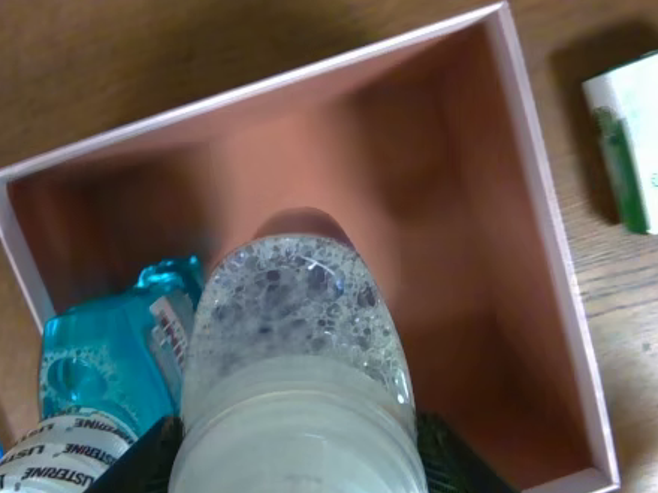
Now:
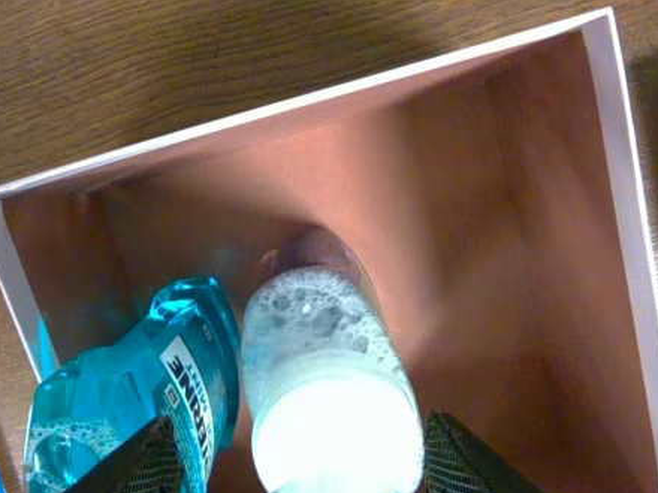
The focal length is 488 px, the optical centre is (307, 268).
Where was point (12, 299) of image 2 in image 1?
[20, 266]
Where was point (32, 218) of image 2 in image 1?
[33, 202]
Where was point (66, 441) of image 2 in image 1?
[73, 362]
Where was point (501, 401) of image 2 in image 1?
[459, 358]
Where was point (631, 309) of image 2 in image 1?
[546, 253]
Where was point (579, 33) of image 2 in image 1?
[483, 25]
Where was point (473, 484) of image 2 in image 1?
on the gripper
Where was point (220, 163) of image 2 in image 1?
[197, 151]
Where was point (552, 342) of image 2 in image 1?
[499, 301]
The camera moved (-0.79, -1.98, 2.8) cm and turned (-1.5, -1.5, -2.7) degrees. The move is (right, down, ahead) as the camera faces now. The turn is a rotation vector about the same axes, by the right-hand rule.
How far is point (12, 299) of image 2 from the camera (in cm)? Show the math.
Match in image 1: (20, 266)
Lens distortion: small
With the camera's turn undone = (20, 266) rotated by (1.5, 1.5, 2.7) degrees = (37, 240)
Shift in y = 240 − 299 = -59 px
Pixels from centre = 240 − 268 = -28 px
Depth = (focal length × move down − pixels from centre × move ahead) / shift = (488 × (-1.98) − (-28) × 2.8) / (-59) = (-966.24 − (-78.4)) / (-59) = -887.84 / (-59) = 15.0 cm
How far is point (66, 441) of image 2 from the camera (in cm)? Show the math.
Match in image 1: (73, 362)
Lens distortion: small
With the camera's turn undone = (73, 362) rotated by (1.5, 1.5, 2.7) degrees = (86, 337)
Shift in y = 337 − 441 = -104 px
Pixels from centre = 337 − 268 = 69 px
Depth = (focal length × move down − pixels from centre × move ahead) / shift = (488 × (-1.98) − 69 × 2.8) / (-104) = (-966.24 − 193.2) / (-104) = -1159.44 / (-104) = 11.1 cm
